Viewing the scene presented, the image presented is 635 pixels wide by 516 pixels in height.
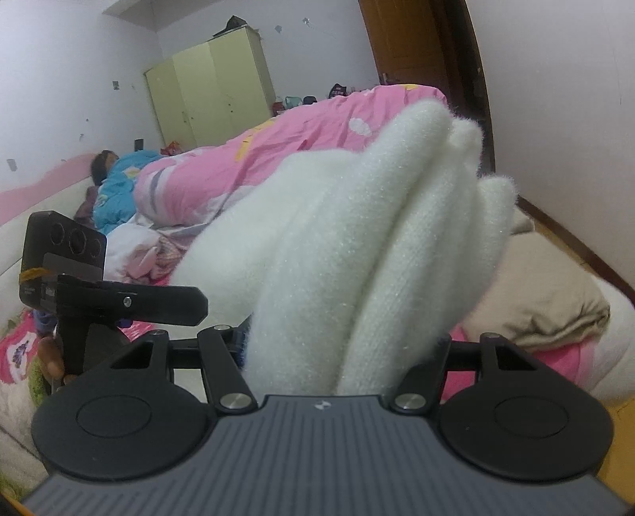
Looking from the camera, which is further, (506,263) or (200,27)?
(200,27)

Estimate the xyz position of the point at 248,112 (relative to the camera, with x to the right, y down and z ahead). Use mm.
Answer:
(-603, -1099, 2232)

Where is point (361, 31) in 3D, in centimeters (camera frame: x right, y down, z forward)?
(35.9, -194.3, 217.2)

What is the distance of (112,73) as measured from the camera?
1.665 metres

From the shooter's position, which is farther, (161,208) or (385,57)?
(385,57)

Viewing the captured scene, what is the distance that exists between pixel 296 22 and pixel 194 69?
1041 millimetres

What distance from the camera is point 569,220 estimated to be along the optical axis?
3.612 feet

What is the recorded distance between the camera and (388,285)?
0.249 ft

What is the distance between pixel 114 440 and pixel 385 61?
8.457 ft

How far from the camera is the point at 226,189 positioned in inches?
30.13

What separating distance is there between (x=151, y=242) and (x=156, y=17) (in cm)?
308.1

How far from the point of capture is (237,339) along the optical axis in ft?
0.299

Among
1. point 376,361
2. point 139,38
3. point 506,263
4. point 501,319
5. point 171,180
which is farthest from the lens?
point 139,38

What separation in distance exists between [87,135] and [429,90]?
82.64 inches

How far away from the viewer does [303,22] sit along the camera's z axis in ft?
7.169

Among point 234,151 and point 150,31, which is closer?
point 234,151

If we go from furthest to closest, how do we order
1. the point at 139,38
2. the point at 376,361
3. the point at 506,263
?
1. the point at 139,38
2. the point at 506,263
3. the point at 376,361

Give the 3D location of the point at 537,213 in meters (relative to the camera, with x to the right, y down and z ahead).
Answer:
(1.248, -0.189, 1.386)

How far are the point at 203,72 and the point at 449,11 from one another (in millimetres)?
2135

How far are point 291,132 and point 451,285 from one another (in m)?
0.854

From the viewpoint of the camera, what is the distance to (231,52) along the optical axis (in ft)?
6.562

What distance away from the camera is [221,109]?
220.7 centimetres

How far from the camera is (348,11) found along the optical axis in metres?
2.091
